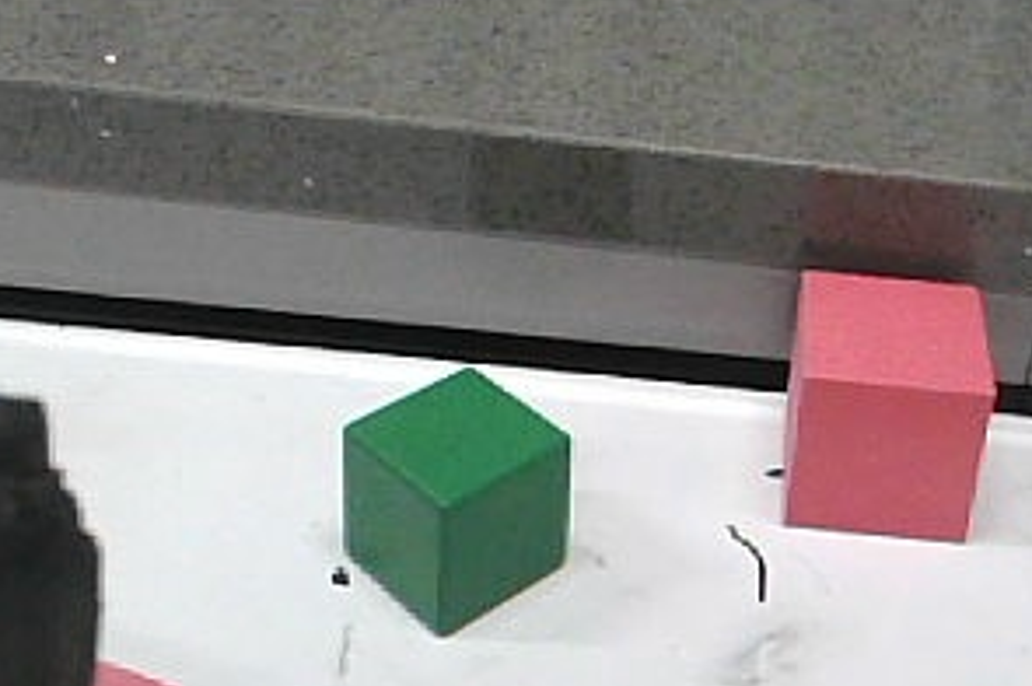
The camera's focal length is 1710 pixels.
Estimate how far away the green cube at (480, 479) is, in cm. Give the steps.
Actual span ≈ 7.1 cm
Edge pixels: (355, 556), (558, 432)
Apparent span = √((558 - 355)² + (556 - 432)²) = 238 px
Distance from the camera = focal length × actual span / apparent span = 1710 × 7.1 / 238 = 51.0 cm
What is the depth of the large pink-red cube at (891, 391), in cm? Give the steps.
Actual span ≈ 8.0 cm
Edge pixels: (876, 533), (904, 283)
Apparent span = √((904 - 876)² + (533 - 283)²) = 252 px
Distance from the camera = focal length × actual span / apparent span = 1710 × 8.0 / 252 = 54.3 cm
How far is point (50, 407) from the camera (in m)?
0.563
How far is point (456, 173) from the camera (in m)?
0.571
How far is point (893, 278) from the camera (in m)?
0.582
